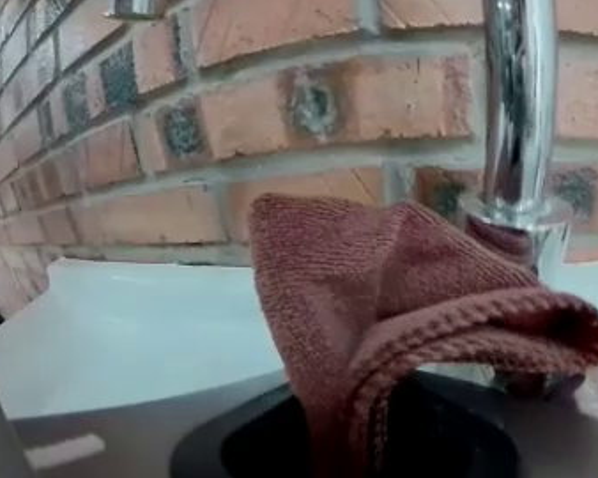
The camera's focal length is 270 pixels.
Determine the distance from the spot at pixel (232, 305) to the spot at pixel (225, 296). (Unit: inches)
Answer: 0.5 inches
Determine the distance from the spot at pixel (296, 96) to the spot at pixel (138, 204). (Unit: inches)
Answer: 7.0 inches
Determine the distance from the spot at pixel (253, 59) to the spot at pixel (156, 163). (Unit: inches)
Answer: 4.6 inches
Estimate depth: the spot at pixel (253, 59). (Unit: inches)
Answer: 5.8 inches
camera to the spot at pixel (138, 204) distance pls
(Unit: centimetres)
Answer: 23.8 centimetres
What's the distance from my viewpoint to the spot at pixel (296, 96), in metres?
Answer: 0.150 metres
